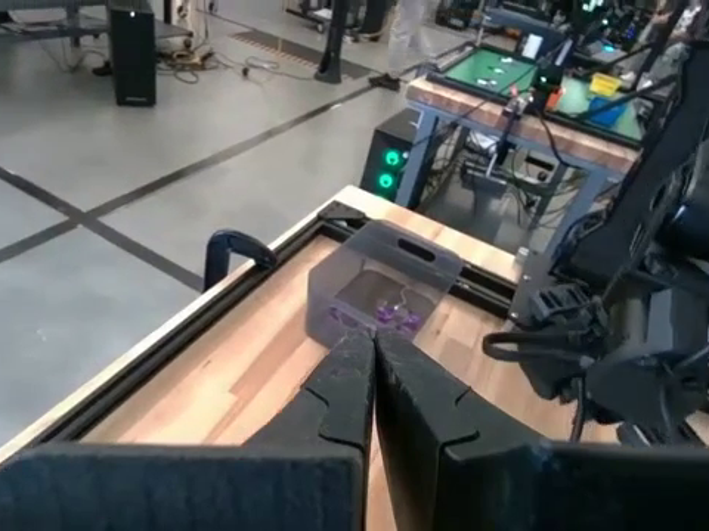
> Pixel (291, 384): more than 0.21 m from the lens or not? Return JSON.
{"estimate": true}
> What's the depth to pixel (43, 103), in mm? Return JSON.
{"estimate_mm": 2798}
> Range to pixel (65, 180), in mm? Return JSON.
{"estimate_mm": 2226}
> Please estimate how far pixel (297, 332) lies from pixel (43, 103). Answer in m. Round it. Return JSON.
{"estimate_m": 3.06}
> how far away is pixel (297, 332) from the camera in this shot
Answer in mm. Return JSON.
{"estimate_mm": 576}
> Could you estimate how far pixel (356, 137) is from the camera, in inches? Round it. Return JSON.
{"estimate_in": 134}
